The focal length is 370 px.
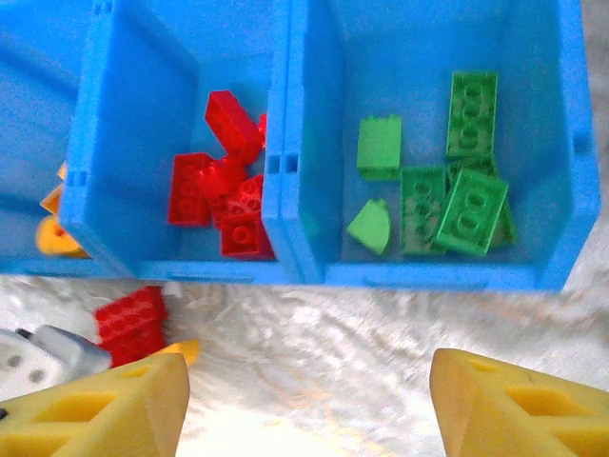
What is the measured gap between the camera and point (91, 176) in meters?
0.256

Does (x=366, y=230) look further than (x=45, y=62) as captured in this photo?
No

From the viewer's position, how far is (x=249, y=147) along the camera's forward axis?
31.8 cm

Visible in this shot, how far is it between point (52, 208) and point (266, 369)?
239 millimetres

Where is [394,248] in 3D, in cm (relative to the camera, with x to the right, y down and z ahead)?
(6.8, 1.5, 28.7)

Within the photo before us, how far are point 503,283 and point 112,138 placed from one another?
28.3cm

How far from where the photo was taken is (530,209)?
8.64 inches

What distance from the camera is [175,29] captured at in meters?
0.331

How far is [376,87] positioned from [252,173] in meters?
0.132

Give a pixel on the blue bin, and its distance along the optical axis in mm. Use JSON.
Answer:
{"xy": [295, 114], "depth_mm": 216}

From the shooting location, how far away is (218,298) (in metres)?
0.333

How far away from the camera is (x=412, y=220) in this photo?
0.273 m

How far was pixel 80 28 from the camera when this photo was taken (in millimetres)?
343

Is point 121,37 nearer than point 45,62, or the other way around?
point 121,37

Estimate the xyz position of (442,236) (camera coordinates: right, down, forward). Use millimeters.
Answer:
(88, 5, 238)

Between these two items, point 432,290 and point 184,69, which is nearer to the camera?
point 432,290

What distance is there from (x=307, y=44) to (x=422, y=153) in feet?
0.421

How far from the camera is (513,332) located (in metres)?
0.261
